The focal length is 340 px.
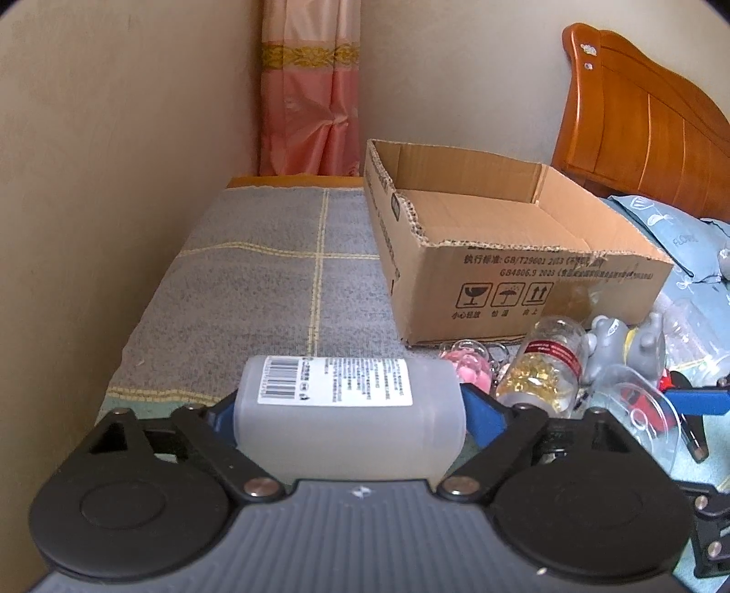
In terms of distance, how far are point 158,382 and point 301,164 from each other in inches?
26.24

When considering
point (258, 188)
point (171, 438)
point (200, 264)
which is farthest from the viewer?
point (258, 188)

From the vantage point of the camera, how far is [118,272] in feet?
0.89

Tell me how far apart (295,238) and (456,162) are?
22.1cm

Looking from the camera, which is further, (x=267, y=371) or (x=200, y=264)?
(x=200, y=264)

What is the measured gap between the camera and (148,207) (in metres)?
0.31

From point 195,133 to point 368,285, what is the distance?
1.188 feet

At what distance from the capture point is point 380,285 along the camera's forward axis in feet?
0.87

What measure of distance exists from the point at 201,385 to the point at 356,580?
0.550ft

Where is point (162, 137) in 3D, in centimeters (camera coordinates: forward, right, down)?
(31.5, -23.3, -19.7)

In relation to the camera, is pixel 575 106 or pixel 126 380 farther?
pixel 575 106

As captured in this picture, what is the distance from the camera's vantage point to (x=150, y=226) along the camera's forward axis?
324mm

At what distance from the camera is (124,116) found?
9.06 inches

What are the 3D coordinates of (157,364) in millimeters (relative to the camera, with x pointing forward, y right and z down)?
(183, -127, 37)

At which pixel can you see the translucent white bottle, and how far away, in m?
(349, 406), 0.105 m

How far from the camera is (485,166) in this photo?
1.255 ft

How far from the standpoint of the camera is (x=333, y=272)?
0.27 meters

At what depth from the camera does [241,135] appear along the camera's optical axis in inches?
24.00
